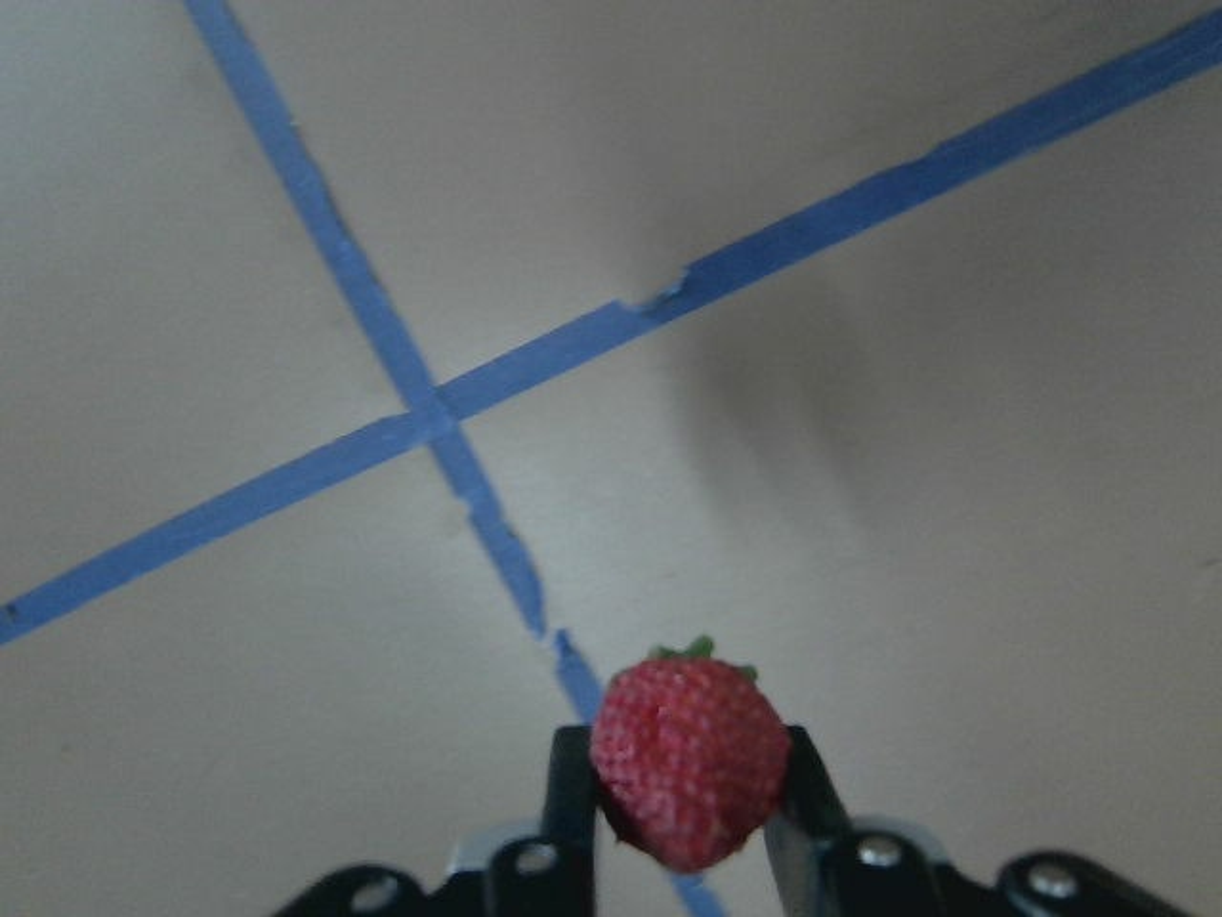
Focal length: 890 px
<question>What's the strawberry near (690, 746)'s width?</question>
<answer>~30 millimetres</answer>
